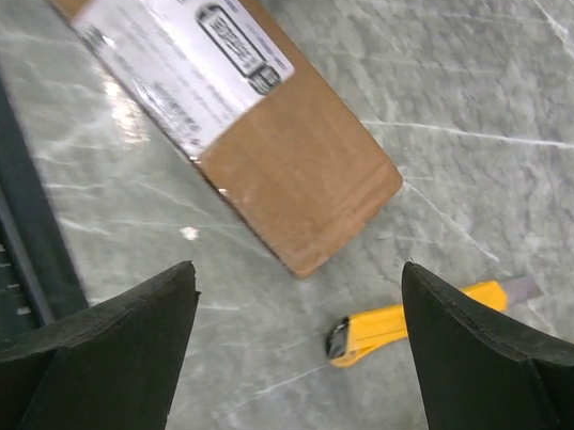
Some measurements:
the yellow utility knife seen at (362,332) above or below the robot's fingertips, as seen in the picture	below
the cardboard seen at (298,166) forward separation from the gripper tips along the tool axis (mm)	58
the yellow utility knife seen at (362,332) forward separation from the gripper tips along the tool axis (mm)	36
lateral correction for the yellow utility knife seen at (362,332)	right
